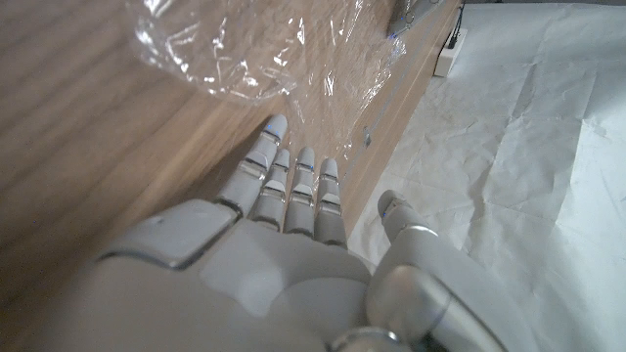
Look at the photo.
the point at (91, 212) range from camera: 10.1 centimeters
closer one (the point at (443, 212), the point at (159, 96)): the point at (159, 96)
the point at (115, 199) distance to camera: 10.7 centimeters
the point at (146, 65) depth from viewpoint: 9.7 centimeters
